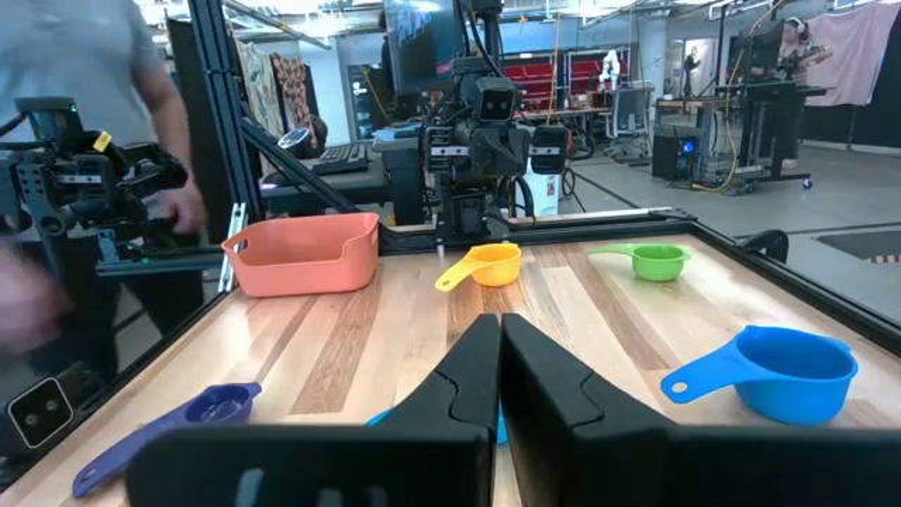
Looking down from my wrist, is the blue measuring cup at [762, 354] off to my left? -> Nope.
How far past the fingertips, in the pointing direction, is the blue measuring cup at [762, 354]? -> Estimated 0.223 meters.
